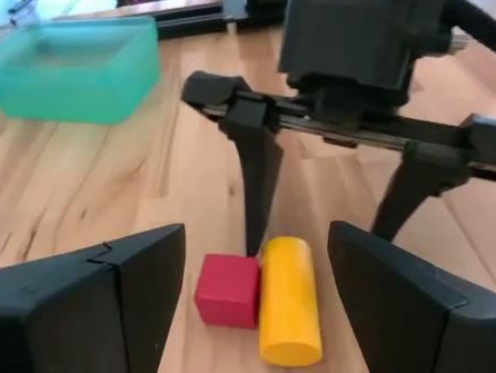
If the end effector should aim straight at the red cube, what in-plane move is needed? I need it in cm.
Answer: 0.8 to the left and 6.4 down
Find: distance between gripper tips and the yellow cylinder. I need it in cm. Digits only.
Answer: 8.2
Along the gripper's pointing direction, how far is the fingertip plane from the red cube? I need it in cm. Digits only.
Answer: 6.3
